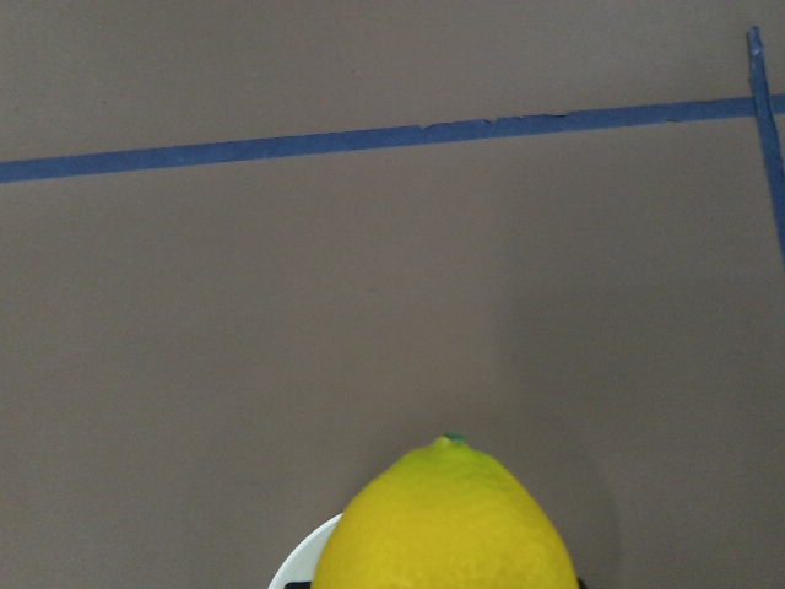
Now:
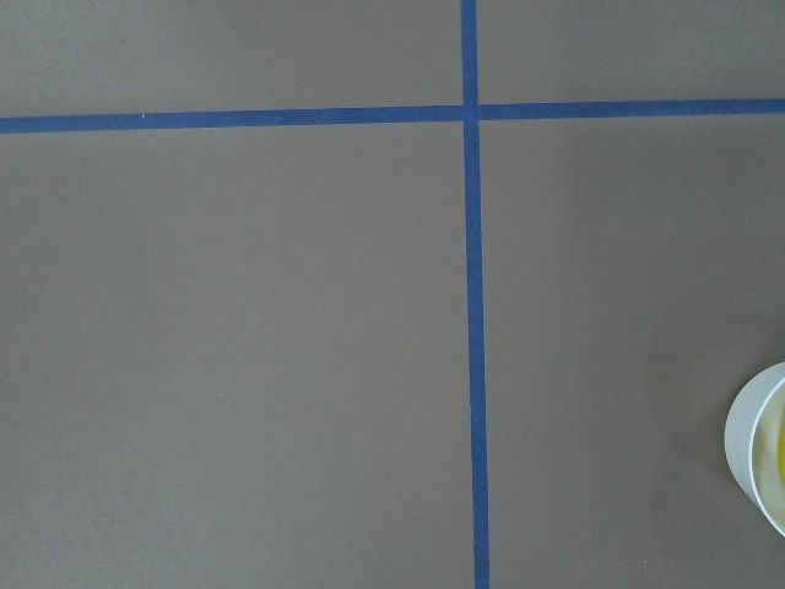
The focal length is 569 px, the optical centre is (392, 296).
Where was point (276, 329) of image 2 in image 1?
out of view
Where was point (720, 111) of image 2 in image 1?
[270, 153]
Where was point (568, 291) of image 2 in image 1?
[68, 416]
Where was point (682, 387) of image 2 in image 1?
[241, 544]
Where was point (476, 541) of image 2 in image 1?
out of view
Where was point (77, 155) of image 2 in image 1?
out of view
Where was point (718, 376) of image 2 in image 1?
[292, 524]
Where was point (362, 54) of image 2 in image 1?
out of view
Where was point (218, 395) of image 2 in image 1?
out of view
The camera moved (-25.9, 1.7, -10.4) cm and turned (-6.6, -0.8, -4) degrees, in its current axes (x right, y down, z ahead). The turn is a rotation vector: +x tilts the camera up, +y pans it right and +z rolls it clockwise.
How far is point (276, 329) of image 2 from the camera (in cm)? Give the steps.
In image 1: out of view, so can't triangulate
Depth by eye ≈ 36.6 cm
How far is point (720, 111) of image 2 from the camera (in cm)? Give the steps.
In image 1: (270, 153)
Lens distortion: small
With the camera's turn undone = (270, 153) rotated by (6.6, 0.8, 4) degrees = (287, 73)
Disparity in x = 287 − 720 = -433 px
Pixels from centre = 287 − 392 = -105 px
Depth = (focal length × move right − pixels from centre × move ahead) ÷ disparity = (569 × (-25.9) − (-105) × (-10.4)) ÷ (-433) = (-14737.1 − 1092) ÷ (-433) = -15829.1 ÷ (-433) = 36.6 cm
